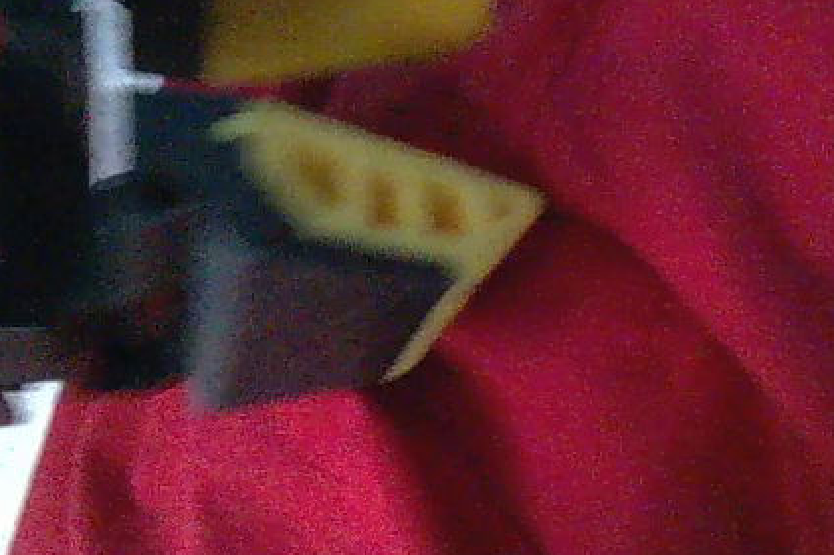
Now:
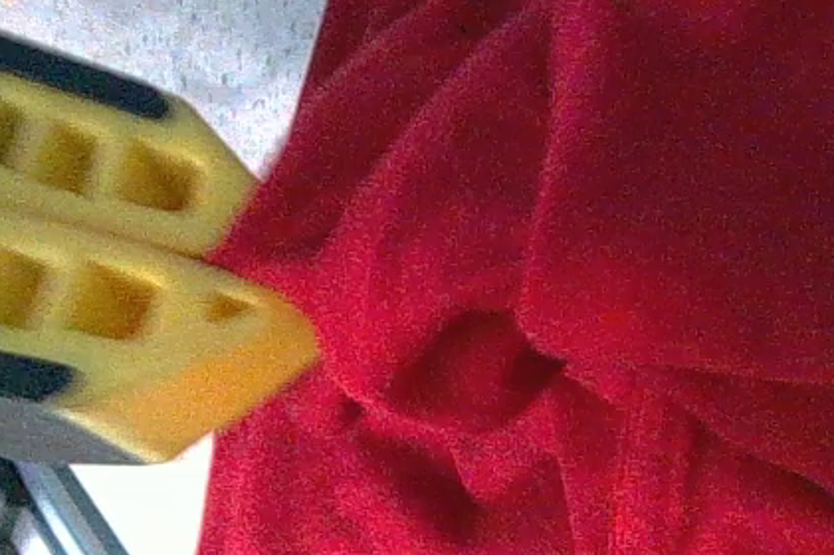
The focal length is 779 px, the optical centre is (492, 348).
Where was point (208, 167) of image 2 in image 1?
moved
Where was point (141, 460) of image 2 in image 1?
moved
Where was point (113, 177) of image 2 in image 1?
moved
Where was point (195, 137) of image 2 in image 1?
moved
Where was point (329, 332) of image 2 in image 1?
moved
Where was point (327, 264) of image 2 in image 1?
moved
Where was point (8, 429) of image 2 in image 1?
moved
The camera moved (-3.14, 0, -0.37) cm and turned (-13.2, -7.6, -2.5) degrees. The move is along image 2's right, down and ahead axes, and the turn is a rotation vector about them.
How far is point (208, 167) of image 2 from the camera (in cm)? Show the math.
In image 1: it moved, so can't triangulate
Estimated depth: about 11.8 cm
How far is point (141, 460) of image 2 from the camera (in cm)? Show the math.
In image 1: it moved, so can't triangulate
Estimated depth: about 11.8 cm
